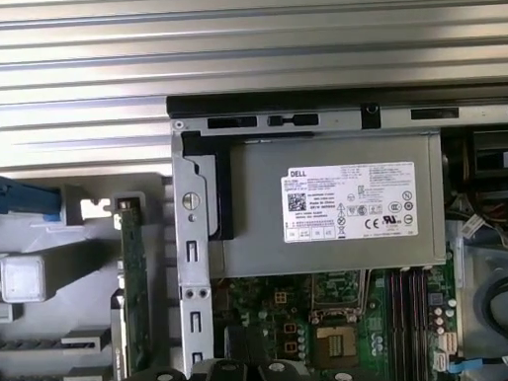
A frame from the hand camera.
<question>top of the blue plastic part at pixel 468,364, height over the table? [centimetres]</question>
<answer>2.4 cm</answer>
